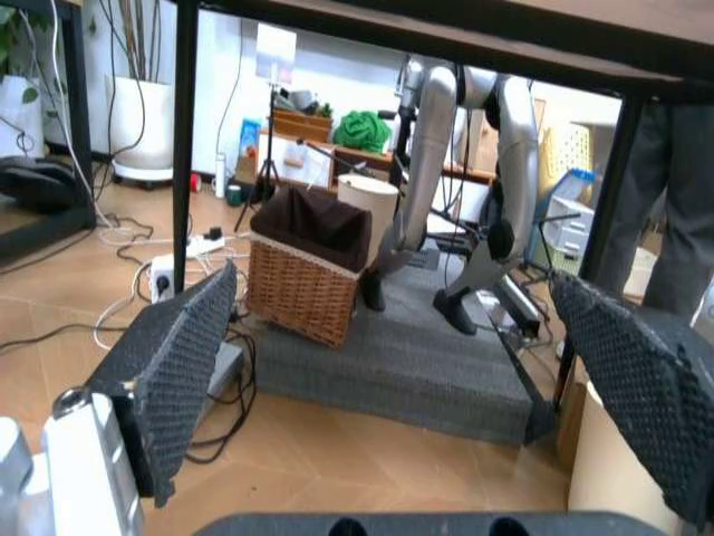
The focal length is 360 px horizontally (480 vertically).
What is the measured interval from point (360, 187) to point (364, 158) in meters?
0.954

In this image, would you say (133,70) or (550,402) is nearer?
(550,402)

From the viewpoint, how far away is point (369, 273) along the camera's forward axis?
1289mm

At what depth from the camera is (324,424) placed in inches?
37.17

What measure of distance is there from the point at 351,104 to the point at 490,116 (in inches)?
60.65

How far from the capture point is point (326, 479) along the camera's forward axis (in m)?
0.814

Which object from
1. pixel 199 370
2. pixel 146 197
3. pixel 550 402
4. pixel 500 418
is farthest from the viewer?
pixel 146 197

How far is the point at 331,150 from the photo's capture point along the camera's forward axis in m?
2.235

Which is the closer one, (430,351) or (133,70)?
(430,351)

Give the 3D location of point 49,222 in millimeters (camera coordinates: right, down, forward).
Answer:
(-1235, -136, 1441)

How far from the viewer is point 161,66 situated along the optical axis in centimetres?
242.6

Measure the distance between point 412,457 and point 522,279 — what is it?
4.666 feet

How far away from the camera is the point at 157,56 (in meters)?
2.315

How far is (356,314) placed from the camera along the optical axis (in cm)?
119.7

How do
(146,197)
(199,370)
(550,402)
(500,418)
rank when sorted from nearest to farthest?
(199,370), (500,418), (550,402), (146,197)

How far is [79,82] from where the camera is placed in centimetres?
147.2

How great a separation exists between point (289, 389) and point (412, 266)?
82.4 centimetres

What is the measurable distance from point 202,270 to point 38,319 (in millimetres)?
549

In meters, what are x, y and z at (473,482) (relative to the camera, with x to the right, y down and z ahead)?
(0.291, 0.394, 0.878)

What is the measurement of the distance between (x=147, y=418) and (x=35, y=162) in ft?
6.765

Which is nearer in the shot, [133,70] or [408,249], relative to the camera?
[408,249]

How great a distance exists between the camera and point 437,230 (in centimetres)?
227.4

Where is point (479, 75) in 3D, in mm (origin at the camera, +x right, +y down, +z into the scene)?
(354, -411, 1025)
